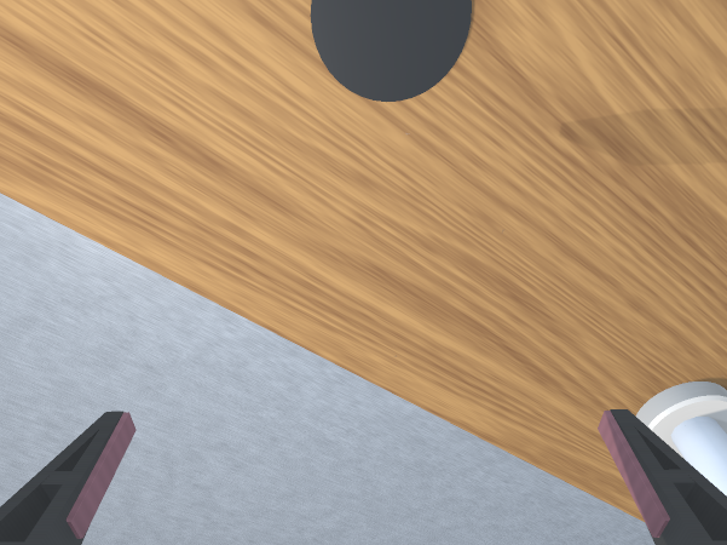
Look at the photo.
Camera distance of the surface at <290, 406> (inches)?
60.1 inches
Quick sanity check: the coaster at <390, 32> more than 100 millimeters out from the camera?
yes
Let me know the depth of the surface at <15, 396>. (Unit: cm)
145.1 centimeters
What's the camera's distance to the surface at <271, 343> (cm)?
138.2 centimeters
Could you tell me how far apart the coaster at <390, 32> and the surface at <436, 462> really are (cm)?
168.0 centimeters
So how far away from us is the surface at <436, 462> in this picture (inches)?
67.6 inches
